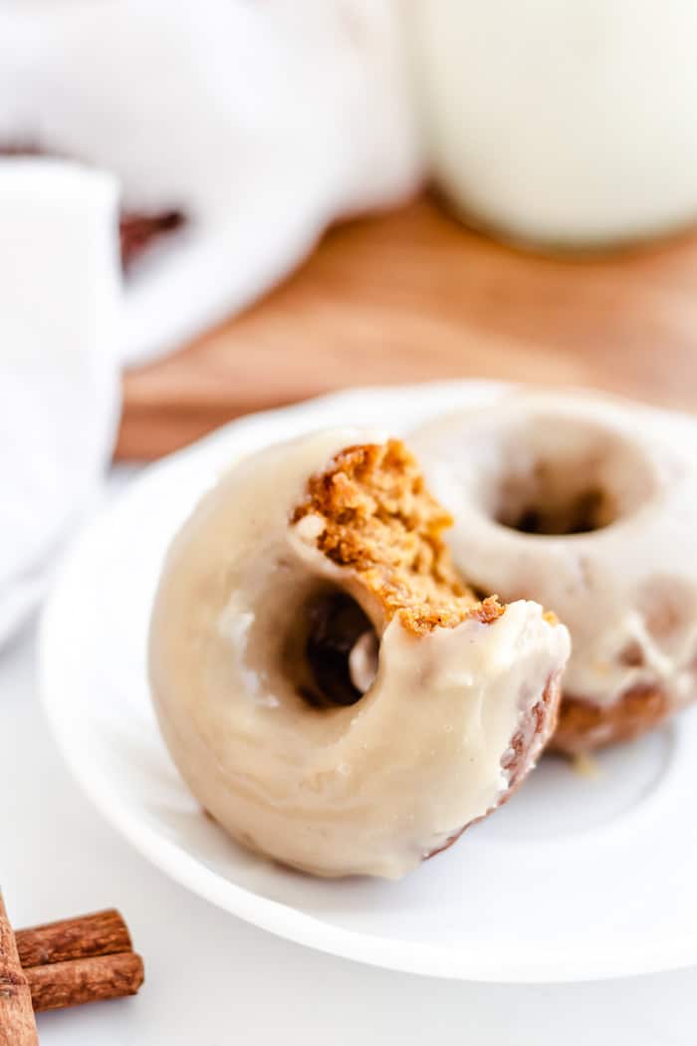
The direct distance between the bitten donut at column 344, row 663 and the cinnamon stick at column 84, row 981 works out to seven centimetres.
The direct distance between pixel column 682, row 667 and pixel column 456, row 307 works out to nineteen centimetres.
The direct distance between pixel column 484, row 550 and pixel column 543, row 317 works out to eighteen centimetres.
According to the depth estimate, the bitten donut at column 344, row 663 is thirty-eight centimetres from the camera.
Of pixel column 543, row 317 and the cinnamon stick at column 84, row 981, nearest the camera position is the cinnamon stick at column 84, row 981.
